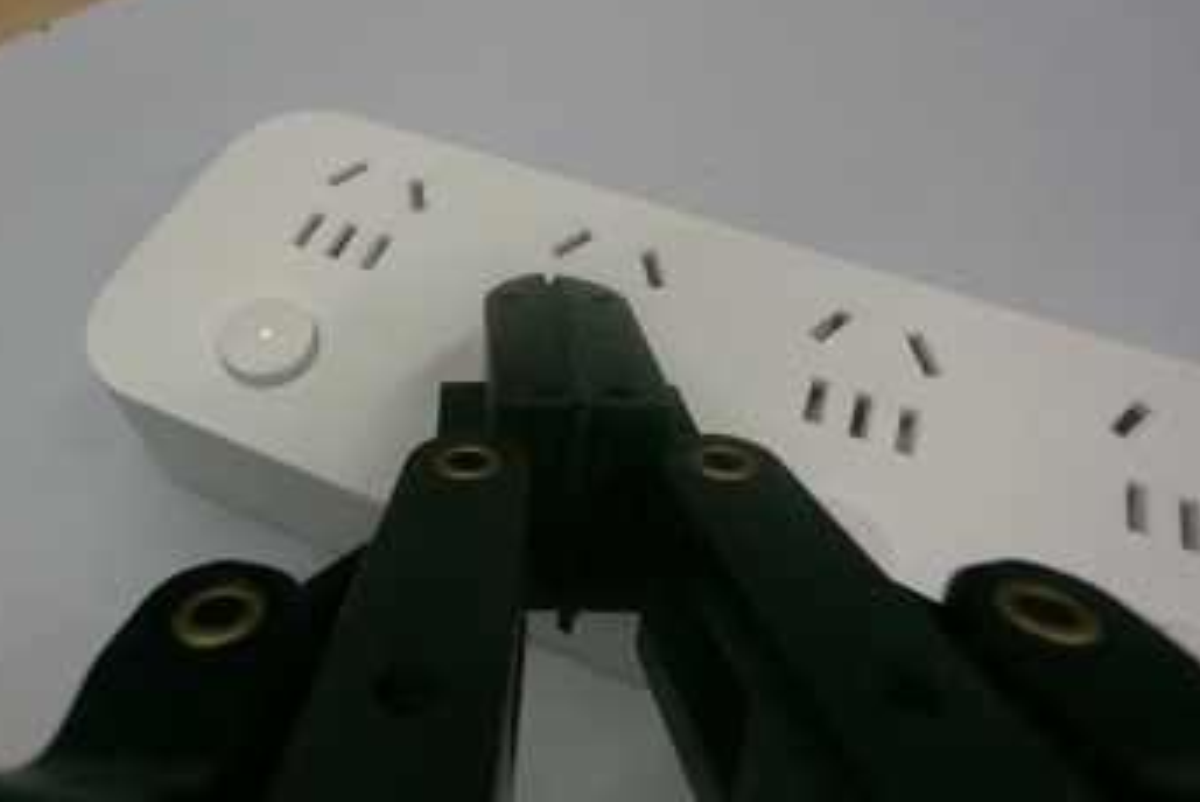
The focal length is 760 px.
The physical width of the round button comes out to 1.5 cm.
